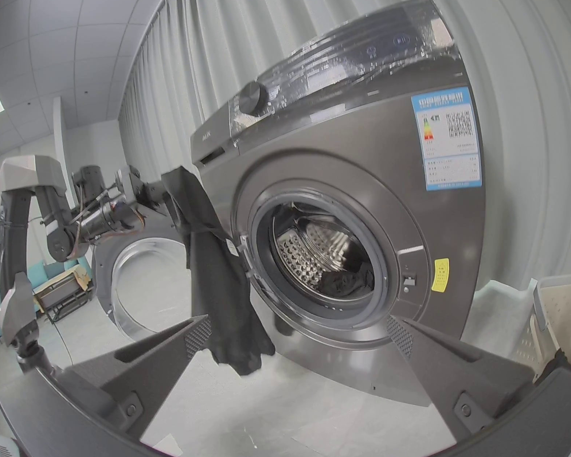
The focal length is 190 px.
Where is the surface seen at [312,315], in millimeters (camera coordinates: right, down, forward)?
(65, 214, 443)

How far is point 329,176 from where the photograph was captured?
275 mm

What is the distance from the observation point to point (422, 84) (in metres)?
0.142

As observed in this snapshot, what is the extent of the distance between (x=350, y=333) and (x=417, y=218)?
308 mm

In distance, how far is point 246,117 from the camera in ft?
1.010

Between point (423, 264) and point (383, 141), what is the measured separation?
0.176m

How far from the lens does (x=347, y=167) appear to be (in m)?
0.247

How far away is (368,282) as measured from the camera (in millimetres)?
510

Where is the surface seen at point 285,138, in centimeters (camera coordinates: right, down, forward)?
(0.0, -14.2, 28.2)

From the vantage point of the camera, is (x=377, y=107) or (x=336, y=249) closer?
(x=377, y=107)

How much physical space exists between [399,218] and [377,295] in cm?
14.4

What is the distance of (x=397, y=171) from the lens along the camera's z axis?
8.00 inches

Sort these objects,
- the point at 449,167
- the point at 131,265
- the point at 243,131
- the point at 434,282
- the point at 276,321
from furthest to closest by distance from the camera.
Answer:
the point at 276,321
the point at 131,265
the point at 243,131
the point at 434,282
the point at 449,167

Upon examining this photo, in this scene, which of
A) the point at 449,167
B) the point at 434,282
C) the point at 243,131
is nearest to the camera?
the point at 449,167

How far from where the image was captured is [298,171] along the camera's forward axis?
30.8 centimetres

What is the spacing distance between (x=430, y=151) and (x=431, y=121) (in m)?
0.034

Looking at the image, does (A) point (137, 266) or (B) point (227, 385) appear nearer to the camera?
(A) point (137, 266)

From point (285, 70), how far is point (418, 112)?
19.9 cm

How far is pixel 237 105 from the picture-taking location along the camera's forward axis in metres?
0.320

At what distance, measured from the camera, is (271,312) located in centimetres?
55.6

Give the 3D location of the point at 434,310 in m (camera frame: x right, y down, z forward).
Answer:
(0.230, 0.130, 0.232)

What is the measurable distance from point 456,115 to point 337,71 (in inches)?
5.82

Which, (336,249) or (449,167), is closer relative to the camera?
(449,167)
